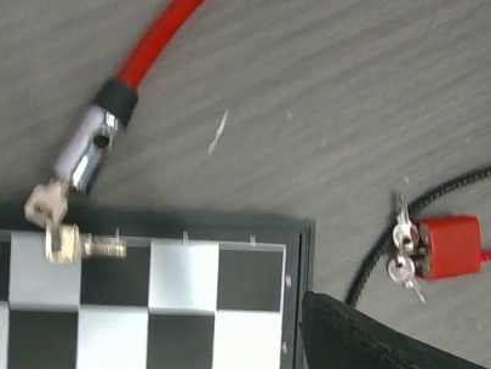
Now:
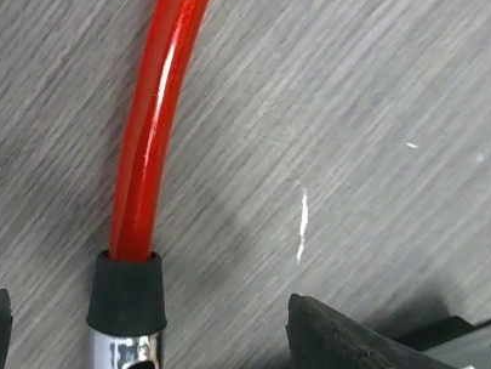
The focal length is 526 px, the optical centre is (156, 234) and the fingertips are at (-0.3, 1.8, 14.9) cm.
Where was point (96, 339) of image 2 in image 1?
[91, 108]
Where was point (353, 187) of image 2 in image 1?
[252, 123]
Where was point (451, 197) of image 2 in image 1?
[303, 157]
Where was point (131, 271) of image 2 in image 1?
[124, 87]
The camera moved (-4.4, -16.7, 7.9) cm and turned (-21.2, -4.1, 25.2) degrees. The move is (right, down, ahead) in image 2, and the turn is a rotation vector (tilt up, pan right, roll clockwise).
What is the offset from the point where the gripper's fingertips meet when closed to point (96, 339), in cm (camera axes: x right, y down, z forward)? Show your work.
In image 1: (91, 108)
Lens distortion: small
With the camera's turn undone = (91, 108) rotated by (21.2, 4.1, -25.2) degrees = (19, -78)
Shift in y = -78 - 339 = -417 px
Pixels from centre = -78 - 234 = -312 px
Depth = (focal length * move down - pixels from centre * move ahead) / shift = (526 * (-16.7) - (-312) * 7.9) / (-417) = (-8784.2 - (-2464.8)) / (-417) = -6319.4 / (-417) = 15.2 cm
Right of the camera = (x - centre x) * depth / focal length = (96 - 156) * 15.2 / 526 = -1.7 cm
Down from the camera = (y - centre y) * depth / focal length = (339 - 234) * 15.2 / 526 = 3.0 cm
Offset = (right, down, depth) - fingertips = (-1.7, 3.0, 15.2) - (-0.3, 1.8, 14.9) = (-1.4, 1.2, 0.3) cm
Between the fingers? yes
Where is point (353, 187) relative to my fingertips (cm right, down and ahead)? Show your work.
In image 1: (252, 123)
Lens distortion: small
With the camera's turn undone = (252, 123) rotated by (21.2, 4.1, -25.2) degrees = (196, -154)
Shift in y = -154 - 187 = -341 px
Pixels from centre = -154 - 234 = -388 px
Depth = (focal length * move down - pixels from centre * move ahead) / shift = (526 * (-16.7) - (-388) * 7.9) / (-341) = (-8784.2 - (-3065.2)) / (-341) = -5719 / (-341) = 16.8 cm
Right of the camera = (x - centre x) * depth / focal length = (353 - 156) * 16.8 / 526 = 6.3 cm
Down from the camera = (y - centre y) * depth / focal length = (187 - 234) * 16.8 / 526 = -1.5 cm
Offset = (right, down, depth) - fingertips = (6.3, -1.5, 16.8) - (-0.3, 1.8, 14.9) = (6.6, -3.3, 1.9) cm
Between the fingers? no
